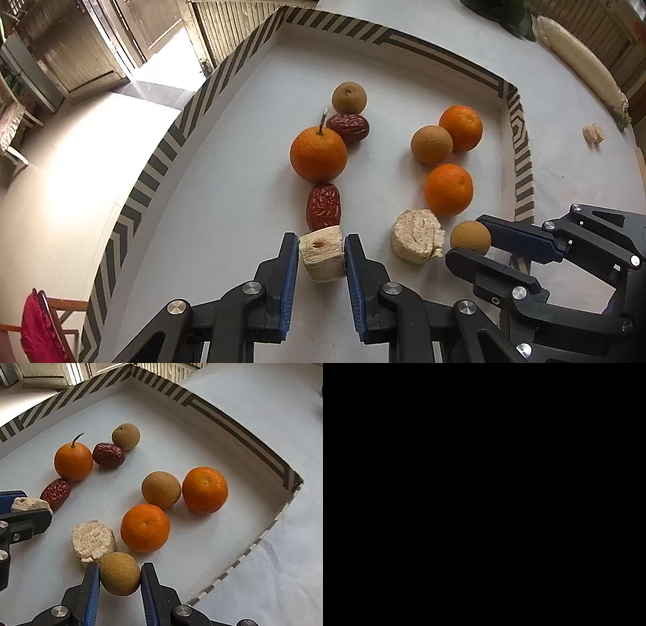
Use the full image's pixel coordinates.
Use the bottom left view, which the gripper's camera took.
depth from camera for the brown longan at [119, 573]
105 mm.

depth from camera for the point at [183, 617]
72 mm.

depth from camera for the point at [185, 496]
152 mm.

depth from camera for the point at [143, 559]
141 mm.

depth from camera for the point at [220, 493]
143 mm.

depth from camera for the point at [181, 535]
152 mm.

